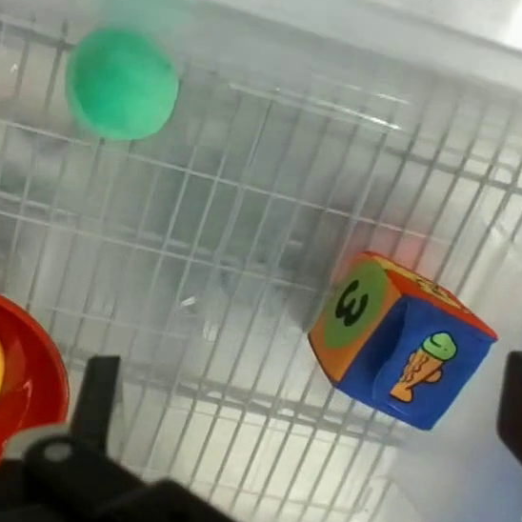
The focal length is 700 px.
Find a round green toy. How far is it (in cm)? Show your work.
Position in the image: (122, 83)
Opposite edges: (66, 74), (177, 95)
Apparent size = √((177 − 66)² + (95 − 74)²) = 113 px
True size ≈ 6.2 cm
Distance from the camera = focal length × true size / apparent size = 700 × 6.2 / 113 = 38.4 cm
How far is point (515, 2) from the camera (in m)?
0.44
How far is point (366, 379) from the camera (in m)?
0.42
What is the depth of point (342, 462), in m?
0.56
